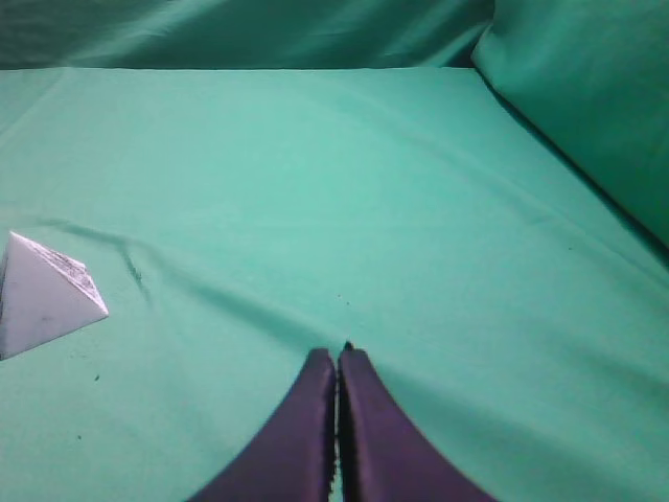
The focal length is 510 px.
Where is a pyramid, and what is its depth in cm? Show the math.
Pixel: (49, 297)
Endpoints: (11, 232), (55, 337)
Size in the image = √((55 - 11)² + (337 - 232)²) = 114 px
Real size ≈ 6.3 cm
Distance from the camera = focal length · real size / size in the image = 510 · 6.3 / 114 = 28.2 cm
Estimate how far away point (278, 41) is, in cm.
64.6
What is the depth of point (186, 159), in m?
0.45
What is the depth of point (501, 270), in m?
0.34
